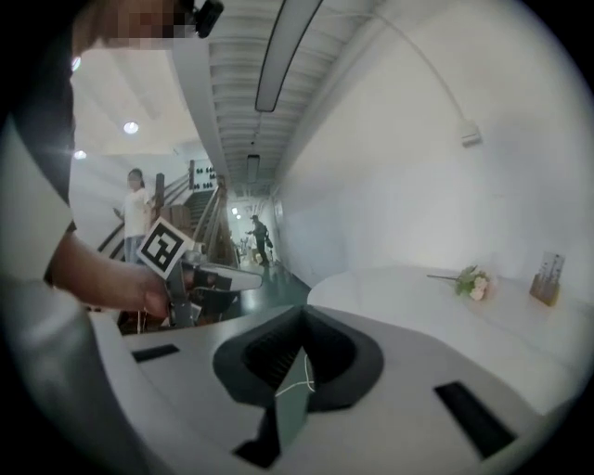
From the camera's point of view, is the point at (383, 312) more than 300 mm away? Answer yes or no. Yes.
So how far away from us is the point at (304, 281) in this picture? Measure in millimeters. 2440 mm.
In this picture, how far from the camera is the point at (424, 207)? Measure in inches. 21.7 in.
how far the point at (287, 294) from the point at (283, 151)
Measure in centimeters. 274.6 cm.
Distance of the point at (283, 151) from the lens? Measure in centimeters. 258.3 cm.
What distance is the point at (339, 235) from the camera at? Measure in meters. 1.311 m.
